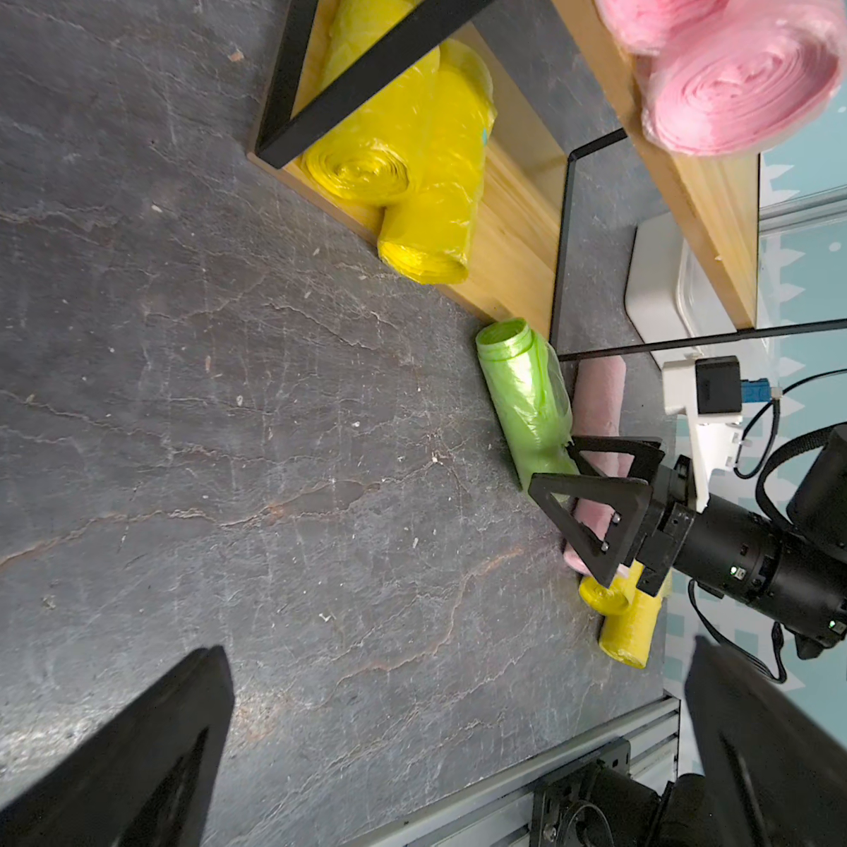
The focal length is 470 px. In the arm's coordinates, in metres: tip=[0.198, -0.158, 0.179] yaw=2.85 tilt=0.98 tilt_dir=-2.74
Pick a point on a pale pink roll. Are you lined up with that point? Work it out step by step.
Pale pink roll: at (749, 72)
Where the gripper would land if lowered vertically: (161, 561)
Offset right in the picture ≈ 0.102 m
Offset up in the picture ≈ 0.162 m
Picture right, in the arm's axes = (cos(yaw), sin(yaw)) = (cos(2.85), sin(2.85)) = (-0.958, 0.287)
Picture up, in the arm's axes = (-sin(yaw), cos(yaw)) = (-0.287, -0.958)
Move = offset right * picture right + offset up * picture up = 0.102 * (-0.958, 0.287) + 0.162 * (-0.287, -0.958) = (-0.144, -0.126) m
Goal = tip + move = (0.198, -0.158) + (-0.144, -0.126) = (0.054, -0.284) m
Distance to move = sqrt((-0.144)^2 + (-0.126)^2) = 0.191 m
Lined up (within 0.02 m)? 0.191 >= 0.02, so no
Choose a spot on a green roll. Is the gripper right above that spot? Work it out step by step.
Green roll: at (519, 360)
Where the gripper would land if lowered vertically: (161, 561)
Offset right in the picture ≈ 0.210 m
Offset up in the picture ≈ 0.107 m
Picture right, in the arm's axes = (cos(yaw), sin(yaw)) = (cos(2.85), sin(2.85)) = (-0.958, 0.287)
Picture up, in the arm's axes = (-sin(yaw), cos(yaw)) = (-0.287, -0.958)
Move = offset right * picture right + offset up * picture up = 0.210 * (-0.958, 0.287) + 0.107 * (-0.287, -0.958) = (-0.232, -0.042) m
Goal = tip + move = (0.198, -0.158) + (-0.232, -0.042) = (-0.034, -0.200) m
Distance to move = sqrt((-0.232)^2 + (-0.042)^2) = 0.236 m
Lined up (within 0.02 m)? 0.236 >= 0.02, so no
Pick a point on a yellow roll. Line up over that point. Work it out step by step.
Yellow roll: at (429, 221)
Where the gripper would land if lowered vertically: (161, 561)
Offset right in the picture ≈ 0.114 m
Offset up in the picture ≈ 0.169 m
Picture right, in the arm's axes = (cos(yaw), sin(yaw)) = (cos(2.85), sin(2.85)) = (-0.958, 0.287)
Picture up, in the arm's axes = (-sin(yaw), cos(yaw)) = (-0.287, -0.958)
Move = offset right * picture right + offset up * picture up = 0.114 * (-0.958, 0.287) + 0.169 * (-0.287, -0.958) = (-0.158, -0.129) m
Goal = tip + move = (0.198, -0.158) + (-0.158, -0.129) = (0.040, -0.287) m
Distance to move = sqrt((-0.158)^2 + (-0.129)^2) = 0.204 m
Already lined up (within 0.02 m)? 0.204 >= 0.02, so no
